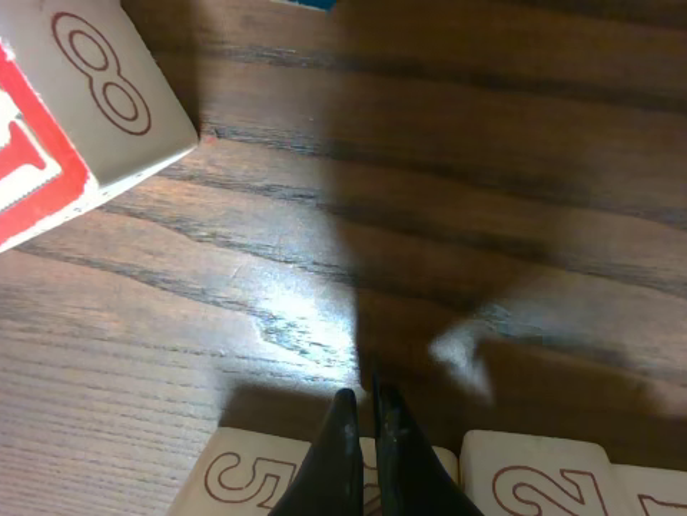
sensor-to-point at [271, 493] distance (mm): 101
the point at [32, 331] depth value (mm): 118
nearer the camera, the point at [318, 95] or the point at [272, 310]: point at [318, 95]
camera depth of the point at [128, 78] (mm): 73
3D dist the point at [128, 78] to the point at [271, 493] (mm): 86
the point at [231, 234] depth from viewpoint (mm): 95
distance between the point at [318, 95] and the point at [441, 258] (mm): 37
viewer distance to the point at [441, 258] (mm): 88
